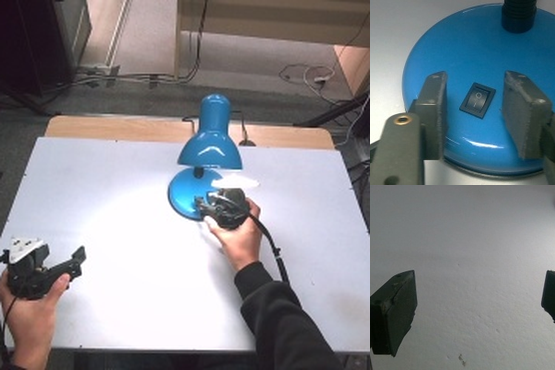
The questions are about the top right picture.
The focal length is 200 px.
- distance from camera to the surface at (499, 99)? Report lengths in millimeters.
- About 121 mm
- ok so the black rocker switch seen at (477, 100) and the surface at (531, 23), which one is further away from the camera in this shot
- The surface at (531, 23)
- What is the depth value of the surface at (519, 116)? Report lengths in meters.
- About 0.080 m
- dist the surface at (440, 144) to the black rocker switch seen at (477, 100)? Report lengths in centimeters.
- About 4.7 cm
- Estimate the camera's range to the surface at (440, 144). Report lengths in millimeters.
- About 79 mm
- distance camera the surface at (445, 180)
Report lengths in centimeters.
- About 12.2 cm
